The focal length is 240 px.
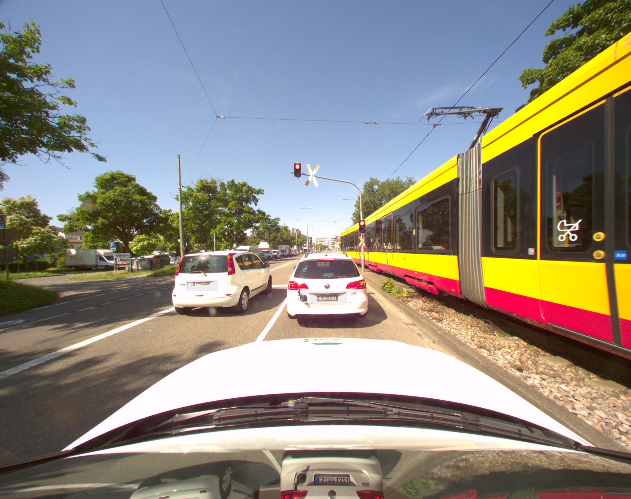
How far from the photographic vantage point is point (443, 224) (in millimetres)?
5546

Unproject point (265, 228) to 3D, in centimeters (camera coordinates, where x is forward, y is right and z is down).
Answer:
(5521, -1271, -455)

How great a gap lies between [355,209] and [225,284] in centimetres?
5711

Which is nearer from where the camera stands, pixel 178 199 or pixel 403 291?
pixel 403 291

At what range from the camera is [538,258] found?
300 centimetres

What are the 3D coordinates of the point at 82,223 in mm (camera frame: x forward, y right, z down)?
(19791, -19877, -2006)

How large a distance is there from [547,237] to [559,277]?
478mm

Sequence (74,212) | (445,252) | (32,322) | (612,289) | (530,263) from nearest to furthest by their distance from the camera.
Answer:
(612,289), (530,263), (445,252), (32,322), (74,212)

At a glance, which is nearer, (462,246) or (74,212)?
(462,246)

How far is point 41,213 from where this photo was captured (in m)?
30.2

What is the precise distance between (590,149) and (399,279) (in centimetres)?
789

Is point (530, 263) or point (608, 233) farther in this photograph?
point (530, 263)

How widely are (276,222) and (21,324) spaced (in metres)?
49.9

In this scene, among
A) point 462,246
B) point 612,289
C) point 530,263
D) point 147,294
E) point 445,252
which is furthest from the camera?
point 147,294

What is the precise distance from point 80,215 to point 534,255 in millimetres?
30362

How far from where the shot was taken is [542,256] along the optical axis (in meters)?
2.95

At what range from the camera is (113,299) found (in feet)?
28.9

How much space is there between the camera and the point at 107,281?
1690cm

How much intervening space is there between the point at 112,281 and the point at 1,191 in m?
7.31

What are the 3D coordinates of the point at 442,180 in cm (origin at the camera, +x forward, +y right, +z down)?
(560, 291, -158)

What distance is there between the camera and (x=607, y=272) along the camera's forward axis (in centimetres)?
227

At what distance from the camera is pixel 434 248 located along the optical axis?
19.6ft

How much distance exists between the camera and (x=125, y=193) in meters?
21.2
